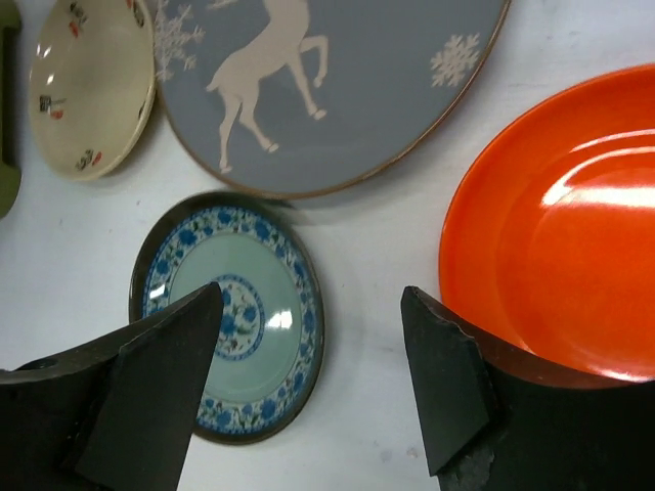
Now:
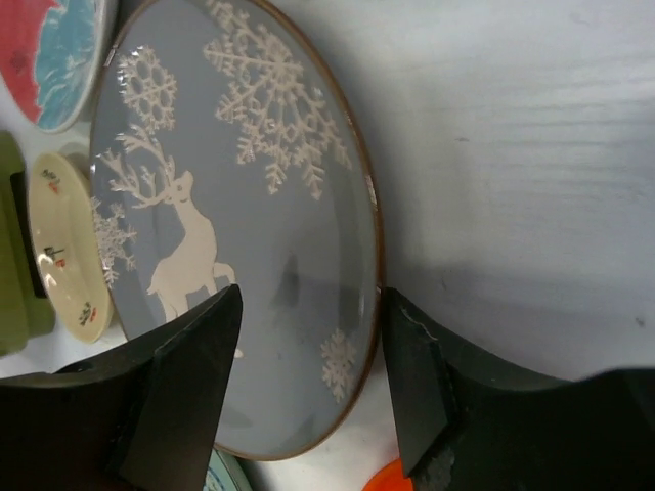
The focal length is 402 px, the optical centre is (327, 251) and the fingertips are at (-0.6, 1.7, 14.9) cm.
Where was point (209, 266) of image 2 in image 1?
[296, 44]
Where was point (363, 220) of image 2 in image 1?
out of view
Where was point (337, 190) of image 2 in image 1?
out of view
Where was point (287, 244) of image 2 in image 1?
out of view
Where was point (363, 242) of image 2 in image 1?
out of view
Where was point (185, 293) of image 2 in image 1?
[259, 77]
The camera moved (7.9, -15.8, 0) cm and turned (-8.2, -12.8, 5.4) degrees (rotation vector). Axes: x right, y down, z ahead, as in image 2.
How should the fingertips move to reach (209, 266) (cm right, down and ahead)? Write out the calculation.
In image 1: (296, 44)
Lens distortion: small
Corrected for the turn = (296, 44) rotated by (8.2, 12.8, -5.4) degrees = (363, -36)
Shift in y = -36 - 266 = -302 px
Pixels from centre = -36 - 251 = -287 px
Depth = (focal length * move down - pixels from centre * move ahead) / shift = (402 * (-15.8) - (-287) * 0) / (-302) = (-6351.6 - 0) / (-302) = -6351.6 / (-302) = 21.0 cm
Right of the camera = (x - centre x) * depth / focal length = (209 - 327) * 21.0 / 402 = -6.2 cm
Down from the camera = (y - centre y) * depth / focal length = (266 - 251) * 21.0 / 402 = 0.8 cm
From the fingertips = (right, down, depth) - fingertips = (-6.2, 0.8, 21.0) - (-0.6, 1.7, 14.9) = (-5.6, -0.9, 6.1) cm
Between the fingers? no
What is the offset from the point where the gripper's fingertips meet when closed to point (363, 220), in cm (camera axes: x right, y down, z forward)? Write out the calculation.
In image 1: out of view, so can't triangulate
Estimated depth ~ 13.5 cm
Right of the camera = (x - centre x) * depth / focal length = (363 - 327) * 13.5 / 402 = 1.2 cm
Down from the camera = (y - centre y) * depth / focal length = (220 - 251) * 13.5 / 402 = -1.0 cm
From the fingertips = (right, down, depth) - fingertips = (1.2, -1.0, 13.5) - (-0.6, 1.7, 14.9) = (1.8, -2.7, -1.4) cm
Between the fingers? no
